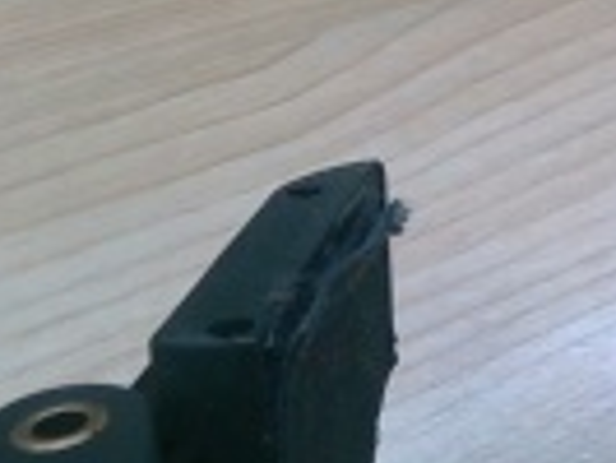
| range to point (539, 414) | 14 cm |
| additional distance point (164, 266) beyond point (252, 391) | 9 cm |
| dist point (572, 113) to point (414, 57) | 3 cm |
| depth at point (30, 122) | 19 cm |
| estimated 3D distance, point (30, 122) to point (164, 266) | 4 cm |
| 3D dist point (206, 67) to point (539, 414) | 9 cm |
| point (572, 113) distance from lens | 17 cm |
